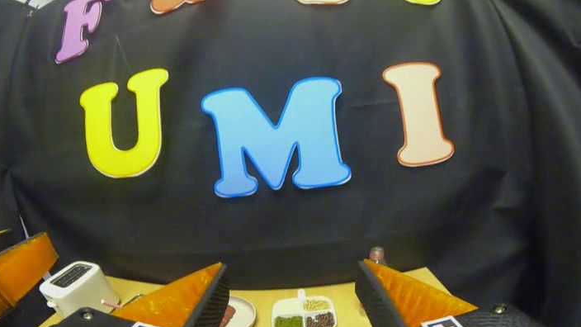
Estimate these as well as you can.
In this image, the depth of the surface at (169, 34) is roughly 0.613m.
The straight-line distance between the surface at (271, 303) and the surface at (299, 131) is 0.523m.
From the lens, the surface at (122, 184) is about 0.646m away.
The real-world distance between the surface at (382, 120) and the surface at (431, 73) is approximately 0.216m.
